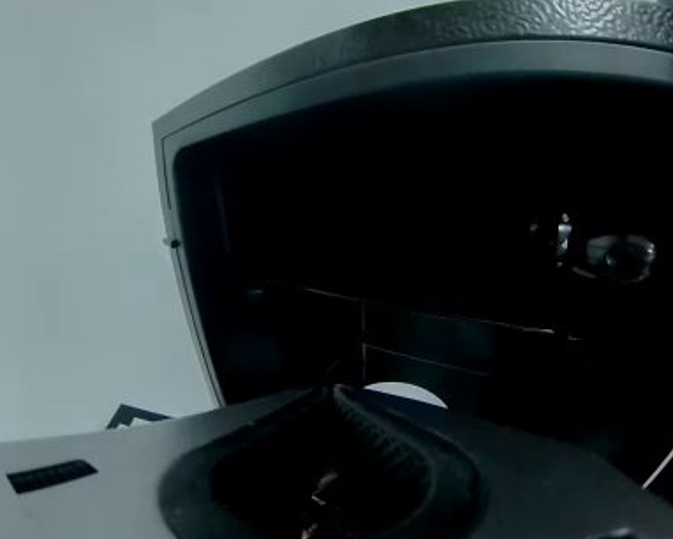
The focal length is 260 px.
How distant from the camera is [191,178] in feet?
0.661

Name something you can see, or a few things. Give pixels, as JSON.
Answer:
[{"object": "plate", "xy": [402, 390]}]

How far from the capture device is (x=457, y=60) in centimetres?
8.2

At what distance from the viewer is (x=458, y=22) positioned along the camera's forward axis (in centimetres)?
7.4

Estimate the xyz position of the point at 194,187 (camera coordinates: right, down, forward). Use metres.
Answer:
(-0.122, -0.070, 0.206)

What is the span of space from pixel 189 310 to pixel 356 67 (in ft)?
0.808

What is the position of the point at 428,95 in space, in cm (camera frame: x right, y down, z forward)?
(4.3, -7.9, 10.5)

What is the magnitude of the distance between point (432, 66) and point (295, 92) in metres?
0.070

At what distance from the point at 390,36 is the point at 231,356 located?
0.298 meters

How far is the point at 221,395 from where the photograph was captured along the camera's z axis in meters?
0.269

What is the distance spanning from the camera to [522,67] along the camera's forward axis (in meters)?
0.072

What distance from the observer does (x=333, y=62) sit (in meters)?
0.105

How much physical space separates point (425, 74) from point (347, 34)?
44mm

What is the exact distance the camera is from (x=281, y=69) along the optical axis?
0.119 m

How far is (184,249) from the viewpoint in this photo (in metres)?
0.212
